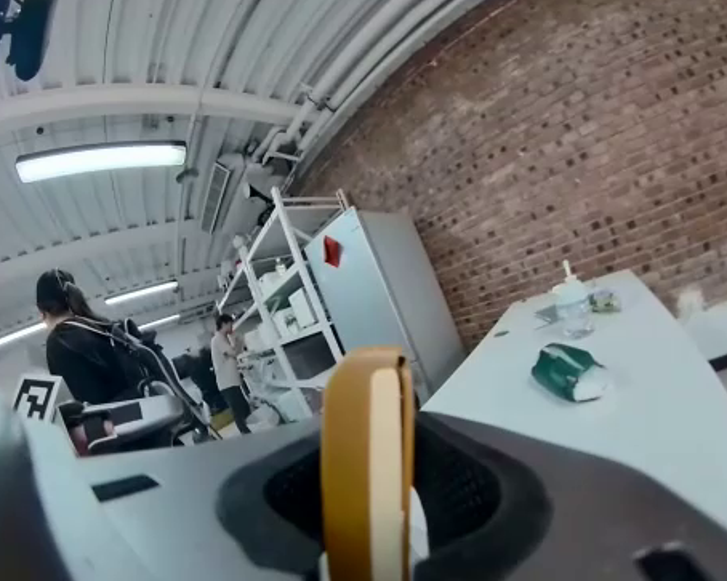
estimated depth of the spot at pixel x=218, y=98 ... 1.39 m.
the spot at pixel x=295, y=124 camera range ... 1.66 m.
sensor-to-spot at pixel x=340, y=119 distance ... 1.83 m.
farther from lens, the spot at pixel x=429, y=261 or the spot at pixel x=486, y=124 ... The spot at pixel x=429, y=261.
